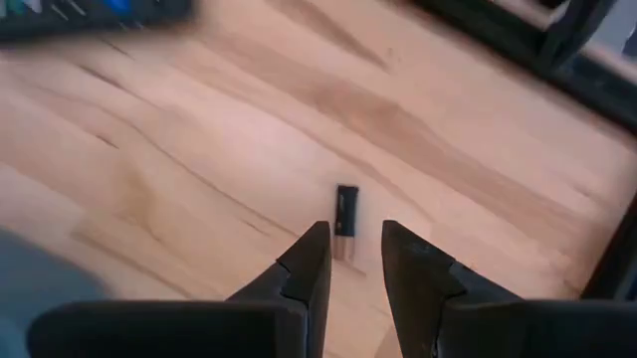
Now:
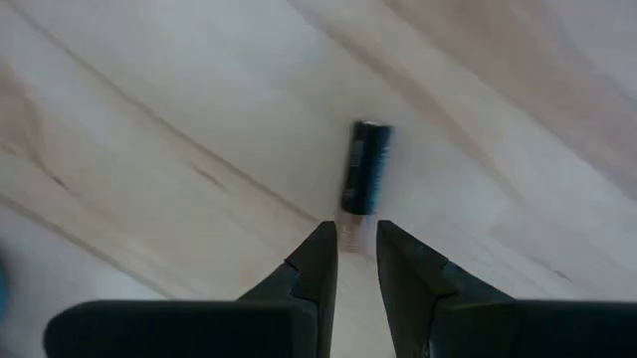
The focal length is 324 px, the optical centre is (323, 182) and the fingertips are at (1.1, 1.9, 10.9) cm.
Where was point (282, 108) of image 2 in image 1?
[295, 182]
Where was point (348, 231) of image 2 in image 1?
[338, 247]
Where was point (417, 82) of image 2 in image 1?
[369, 164]
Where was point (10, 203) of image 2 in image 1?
[122, 257]
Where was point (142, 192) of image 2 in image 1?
[211, 240]
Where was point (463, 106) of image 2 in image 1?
[396, 175]
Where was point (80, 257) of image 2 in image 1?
[160, 288]
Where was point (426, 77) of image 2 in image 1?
[373, 161]
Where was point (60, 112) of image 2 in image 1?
[165, 195]
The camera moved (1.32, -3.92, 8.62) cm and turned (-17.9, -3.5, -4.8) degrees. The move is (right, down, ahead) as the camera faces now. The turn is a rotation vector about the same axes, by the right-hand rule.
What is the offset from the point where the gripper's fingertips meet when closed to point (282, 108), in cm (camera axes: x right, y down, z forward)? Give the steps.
Match in image 1: (295, 182)
Lens distortion: small
With the camera's turn undone = (295, 182) rotated by (17.9, 3.5, 4.8) degrees = (319, 76)
Parallax in x = 319 − 282 = 37 px
Pixels from centre = 319 − 323 = -4 px
Depth = (focal length × move right − pixels from centre × move ahead) ÷ parallax = (324 × 1.32 − (-4) × 8.62) ÷ 37 = (427.68 − (-34.48)) ÷ 37 = 462.16 ÷ 37 = 12.5 cm
Right of the camera = (x − centre x) × depth ÷ focal length = (282 − 323) × 12.5 ÷ 324 = -1.6 cm
Down from the camera = (y − centre y) × depth ÷ focal length = (108 − 182) × 12.5 ÷ 324 = -2.9 cm
From the fingertips = (right, down, depth) − fingertips = (-1.6, -2.9, 12.5) − (1.1, 1.9, 10.9) = (-2.7, -4.8, 1.6) cm
If I closed now, would that point be between the fingertips? no
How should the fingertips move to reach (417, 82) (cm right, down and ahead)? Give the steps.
Match in image 1: (369, 164)
Lens distortion: small, but the parallax is too slight for a reliable depth
Depth ≈ 11.6 cm
Right of the camera = (x − centre x) × depth ÷ focal length = (417 − 323) × 11.6 ÷ 324 = 3.4 cm
Down from the camera = (y − centre y) × depth ÷ focal length = (82 − 182) × 11.6 ÷ 324 = -3.6 cm
From the fingertips = (right, down, depth) − fingertips = (3.4, -3.6, 11.6) − (1.1, 1.9, 10.9) = (2.3, -5.5, 0.7) cm
If I closed now, would that point be between the fingertips? no
